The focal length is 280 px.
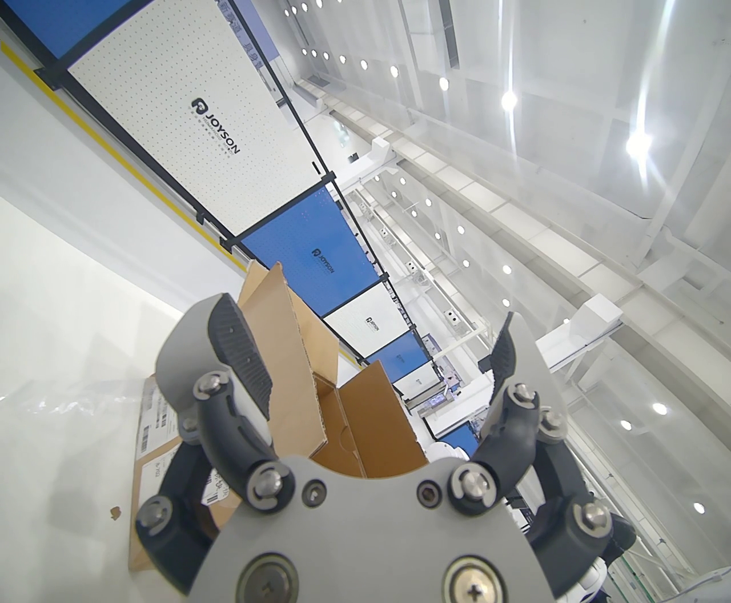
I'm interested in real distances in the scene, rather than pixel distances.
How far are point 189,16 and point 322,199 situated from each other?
1.440 m

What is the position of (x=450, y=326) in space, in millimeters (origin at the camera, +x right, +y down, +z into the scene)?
(1915, 611, 6832)

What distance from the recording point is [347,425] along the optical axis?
53.5 cm

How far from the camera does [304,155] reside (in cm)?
219.4

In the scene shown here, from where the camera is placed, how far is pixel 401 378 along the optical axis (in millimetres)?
5253

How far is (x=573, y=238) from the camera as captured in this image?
16.096 feet

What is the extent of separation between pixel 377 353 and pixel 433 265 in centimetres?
383.8

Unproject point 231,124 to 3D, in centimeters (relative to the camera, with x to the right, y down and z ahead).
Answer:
(-100.5, -125.3, 185.7)

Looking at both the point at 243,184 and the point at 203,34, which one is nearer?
the point at 203,34

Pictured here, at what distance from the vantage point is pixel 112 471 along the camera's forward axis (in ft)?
0.932

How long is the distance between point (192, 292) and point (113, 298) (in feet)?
4.739

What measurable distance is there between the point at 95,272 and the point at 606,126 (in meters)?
5.168

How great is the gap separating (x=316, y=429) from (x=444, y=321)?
272.99 inches

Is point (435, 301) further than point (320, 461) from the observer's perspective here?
Yes

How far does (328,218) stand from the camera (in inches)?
105.27

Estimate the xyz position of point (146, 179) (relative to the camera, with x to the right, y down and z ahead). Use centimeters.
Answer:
(-158.8, -85.7, 181.4)

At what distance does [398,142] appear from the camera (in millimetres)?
7054

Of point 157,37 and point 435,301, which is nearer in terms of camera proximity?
point 157,37

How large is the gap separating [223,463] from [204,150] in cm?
245.4

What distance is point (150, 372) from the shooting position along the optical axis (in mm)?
399

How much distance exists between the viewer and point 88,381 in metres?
0.313

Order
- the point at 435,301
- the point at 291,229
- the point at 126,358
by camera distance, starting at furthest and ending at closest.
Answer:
the point at 435,301, the point at 291,229, the point at 126,358

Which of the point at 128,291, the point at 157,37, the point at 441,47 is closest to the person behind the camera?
the point at 128,291
